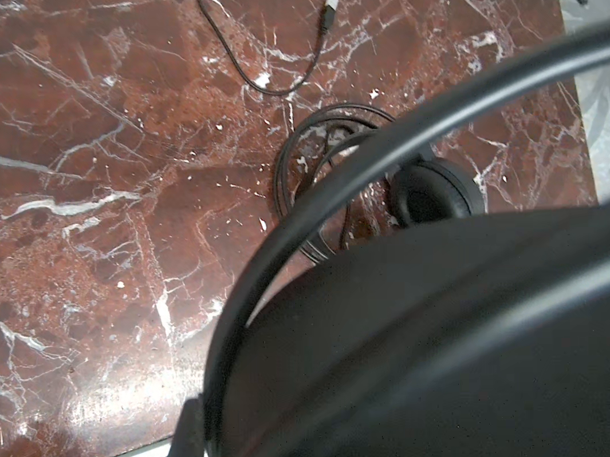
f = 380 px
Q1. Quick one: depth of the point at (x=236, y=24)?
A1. 42.9 cm

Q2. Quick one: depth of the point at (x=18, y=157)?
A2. 31.1 cm

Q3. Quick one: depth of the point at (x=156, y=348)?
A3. 37.5 cm

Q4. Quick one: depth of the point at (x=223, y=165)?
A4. 41.7 cm

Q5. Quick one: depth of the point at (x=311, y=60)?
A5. 47.8 cm

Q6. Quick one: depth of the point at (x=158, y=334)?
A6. 37.7 cm

